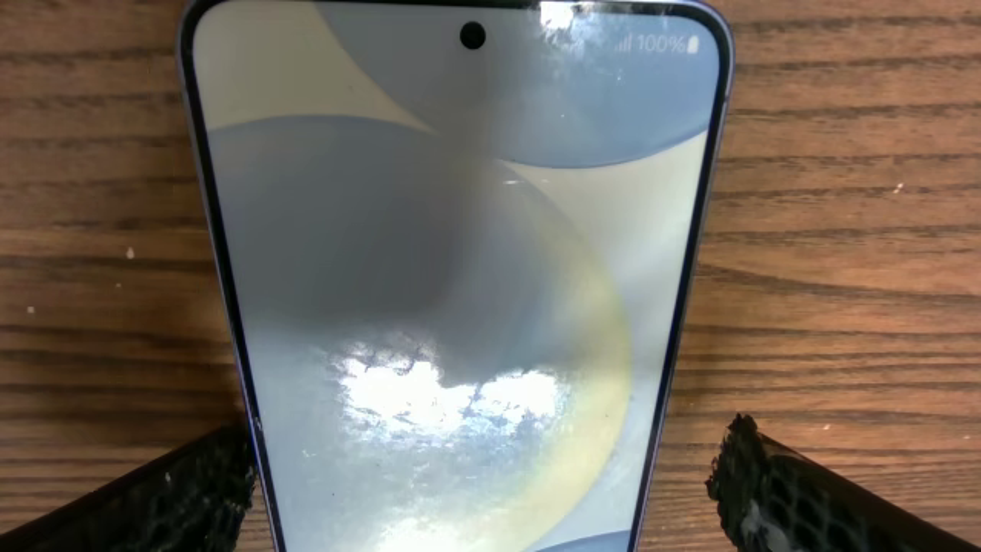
Input: How far from the tips of my gripper is the phone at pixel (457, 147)?
Output: approx. 5.7 cm
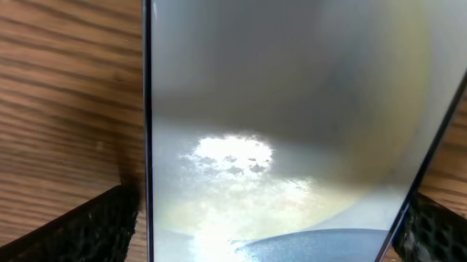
Input: How far from the tips of my gripper is the phone?
Output: approx. 5.6 cm
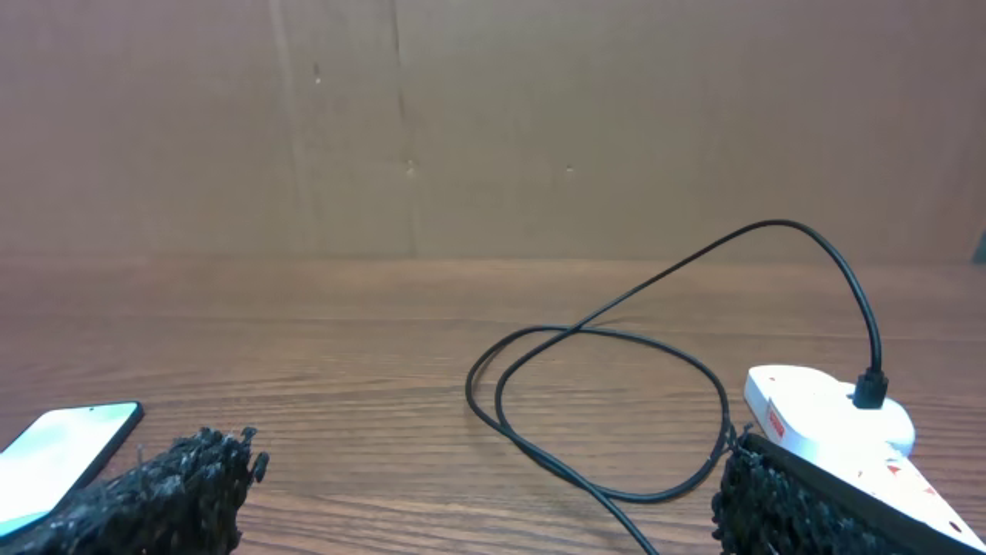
Input: How far from the tips of my gripper is the black connector at pixel (871, 384)?
Output: approx. 31.0 cm
